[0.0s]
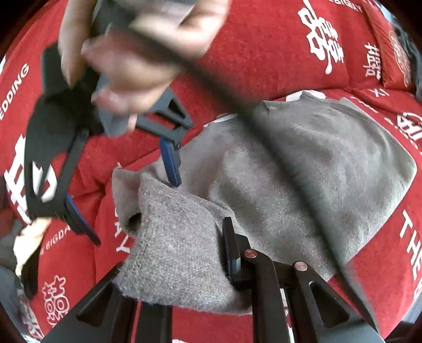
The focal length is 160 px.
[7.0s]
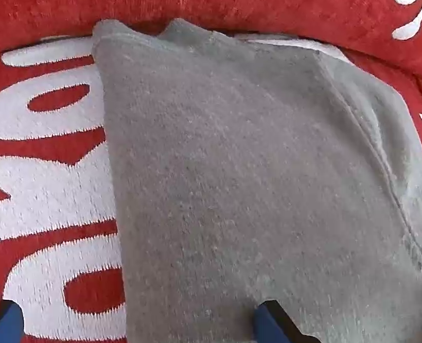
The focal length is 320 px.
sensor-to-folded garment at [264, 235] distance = 148 mm
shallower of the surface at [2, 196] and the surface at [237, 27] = The surface at [2, 196]
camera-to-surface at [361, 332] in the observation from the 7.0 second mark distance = 138 mm
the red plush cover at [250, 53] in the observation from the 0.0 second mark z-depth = 238 mm
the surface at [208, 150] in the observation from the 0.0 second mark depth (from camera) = 267 mm
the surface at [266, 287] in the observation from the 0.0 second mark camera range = 53 mm
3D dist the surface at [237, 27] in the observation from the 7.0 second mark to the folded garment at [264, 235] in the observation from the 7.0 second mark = 190 mm
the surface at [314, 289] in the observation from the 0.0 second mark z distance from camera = 51 mm
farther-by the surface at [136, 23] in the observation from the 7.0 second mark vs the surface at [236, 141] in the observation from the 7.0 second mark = 61 mm
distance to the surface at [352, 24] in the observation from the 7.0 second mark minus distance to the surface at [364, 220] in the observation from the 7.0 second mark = 82 mm
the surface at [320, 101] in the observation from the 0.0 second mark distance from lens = 267 mm
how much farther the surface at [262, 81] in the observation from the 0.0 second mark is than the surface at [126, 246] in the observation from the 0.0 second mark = 70 mm
